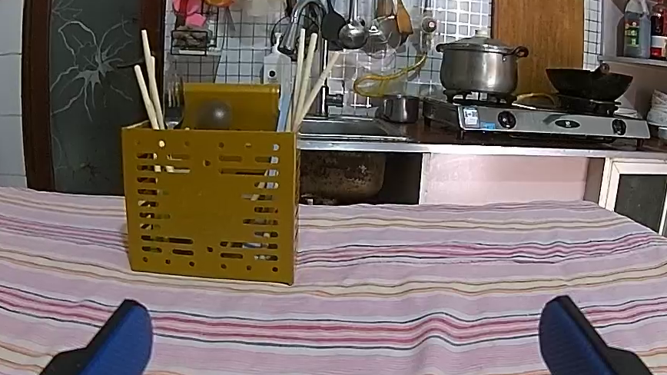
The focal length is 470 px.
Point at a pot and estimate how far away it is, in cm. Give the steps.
Location: (476, 64)
Edges: (441, 64), (517, 66)
Size in the image = √((517 − 441)² + (66 − 64)²) = 76 px
Real size ≈ 23.0 cm
Depth = focal length × real size / size in the image = 470 × 23.0 / 76 = 142.2 cm
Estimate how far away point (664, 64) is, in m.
1.506
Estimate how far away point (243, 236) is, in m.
0.386
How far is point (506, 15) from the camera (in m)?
1.688
